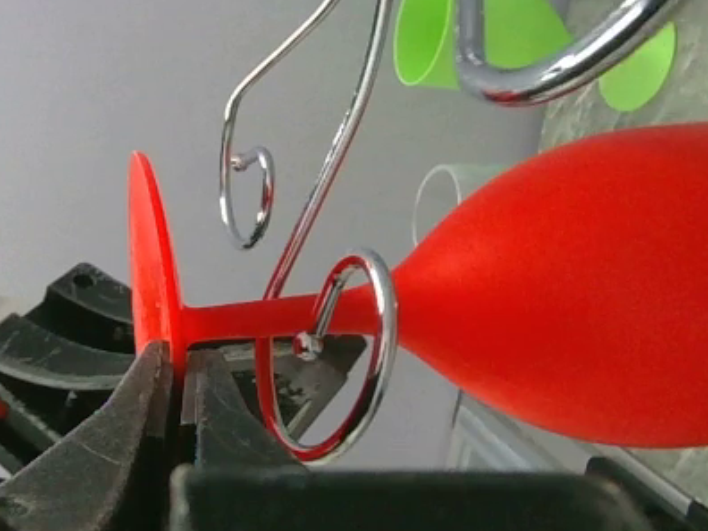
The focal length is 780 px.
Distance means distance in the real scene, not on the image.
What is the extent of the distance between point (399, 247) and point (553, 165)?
0.51 metres

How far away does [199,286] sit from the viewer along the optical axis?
2.128 feet

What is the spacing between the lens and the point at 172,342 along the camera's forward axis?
0.450ft

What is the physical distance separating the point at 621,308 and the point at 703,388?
0.03 metres

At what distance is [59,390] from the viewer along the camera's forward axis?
23.8 cm

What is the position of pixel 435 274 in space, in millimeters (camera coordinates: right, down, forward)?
(17, 2, 176)

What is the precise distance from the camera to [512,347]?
17.4 centimetres

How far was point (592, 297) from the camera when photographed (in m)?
0.17

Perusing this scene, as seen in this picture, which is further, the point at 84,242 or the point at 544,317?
the point at 84,242

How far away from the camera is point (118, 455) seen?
0.279 ft

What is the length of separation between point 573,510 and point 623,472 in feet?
1.83

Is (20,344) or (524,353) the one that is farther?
(20,344)

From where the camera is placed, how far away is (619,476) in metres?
0.55

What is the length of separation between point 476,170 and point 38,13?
0.35m

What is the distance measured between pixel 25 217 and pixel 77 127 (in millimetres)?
83

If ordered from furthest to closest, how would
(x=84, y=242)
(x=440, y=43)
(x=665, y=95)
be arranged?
(x=84, y=242) > (x=665, y=95) > (x=440, y=43)

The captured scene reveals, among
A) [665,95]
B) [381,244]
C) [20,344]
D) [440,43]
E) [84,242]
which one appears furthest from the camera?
[381,244]

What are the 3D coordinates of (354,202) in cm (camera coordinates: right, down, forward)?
(-0.2, -5.4, 67.8)

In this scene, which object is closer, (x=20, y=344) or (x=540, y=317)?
(x=540, y=317)

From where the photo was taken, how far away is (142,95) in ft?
1.95

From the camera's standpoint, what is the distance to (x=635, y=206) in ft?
0.57

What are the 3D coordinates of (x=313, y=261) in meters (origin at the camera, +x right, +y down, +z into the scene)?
(-0.037, -0.003, 0.678)

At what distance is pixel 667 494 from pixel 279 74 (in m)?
0.41
